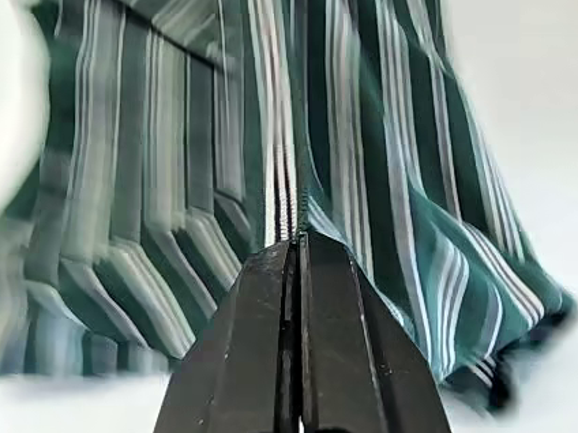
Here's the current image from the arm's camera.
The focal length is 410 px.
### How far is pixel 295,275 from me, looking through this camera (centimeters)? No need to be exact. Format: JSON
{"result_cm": 8}

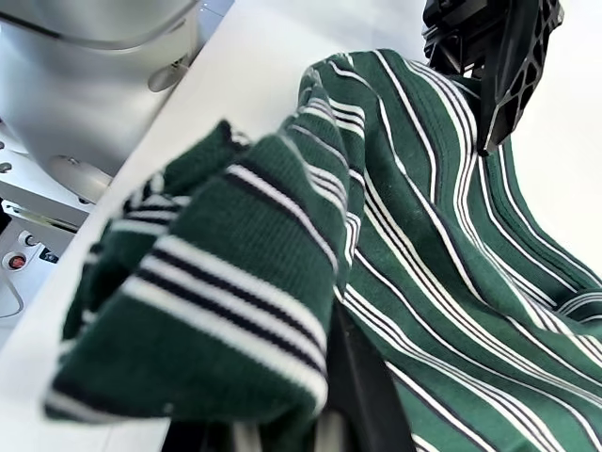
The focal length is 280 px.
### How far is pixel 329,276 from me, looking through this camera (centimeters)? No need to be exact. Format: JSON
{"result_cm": 7}

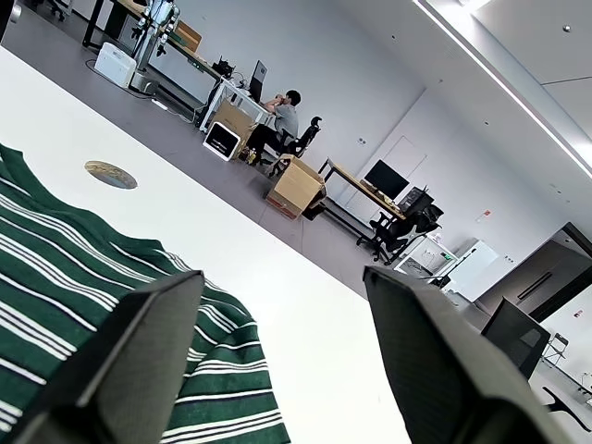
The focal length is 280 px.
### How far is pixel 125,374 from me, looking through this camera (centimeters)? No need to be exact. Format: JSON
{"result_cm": 6}

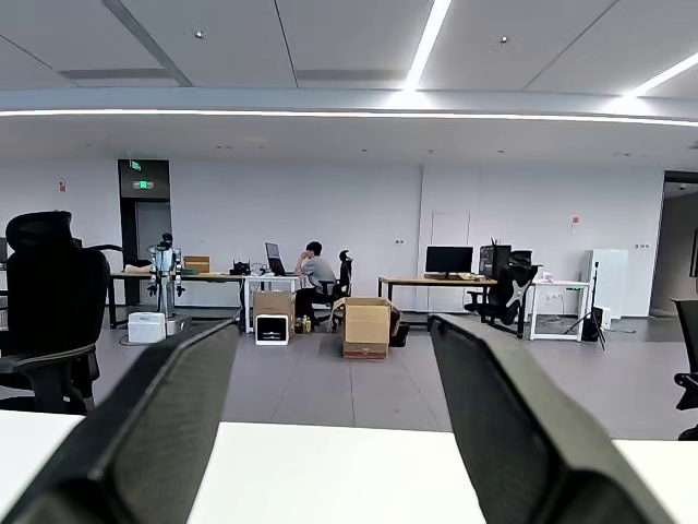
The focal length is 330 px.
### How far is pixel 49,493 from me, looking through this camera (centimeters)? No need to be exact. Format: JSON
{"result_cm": 5}

